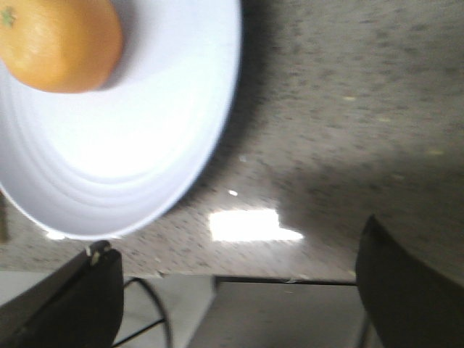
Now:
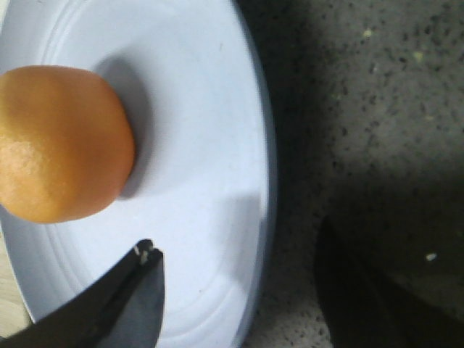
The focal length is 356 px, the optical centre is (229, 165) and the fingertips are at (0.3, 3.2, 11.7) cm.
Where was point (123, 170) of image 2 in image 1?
[114, 56]
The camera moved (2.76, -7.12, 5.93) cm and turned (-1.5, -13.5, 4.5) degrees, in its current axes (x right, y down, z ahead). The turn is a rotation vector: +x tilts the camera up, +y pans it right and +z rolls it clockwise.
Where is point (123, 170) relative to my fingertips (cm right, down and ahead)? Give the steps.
Match in image 1: (114, 56)
Lens distortion: small
With the camera's turn undone = (114, 56) rotated by (1.5, 13.5, -4.5) degrees = (193, 57)
Disparity in y = 57 - 170 = -113 px
Pixels from centre = 57 - 165 = -108 px
Depth = (focal length * move down - pixels from centre * move ahead) / disparity = (356 * (-7.12) - (-108) * 5.93) / (-113) = (-2534.72 - (-640.44)) / (-113) = -1894.28 / (-113) = 16.8 cm
Right of the camera = (x - centre x) * depth / focal length = (123 - 229) * 16.8 / 356 = -5.0 cm
Down from the camera = (y - centre y) * depth / focal length = (170 - 165) * 16.8 / 356 = 0.2 cm
Offset = (right, down, depth) - fingertips = (-5.0, 0.2, 16.8) - (0.3, 3.2, 11.7) = (-5.3, -3.0, 5.1) cm
Is that point where the fingertips would close? no
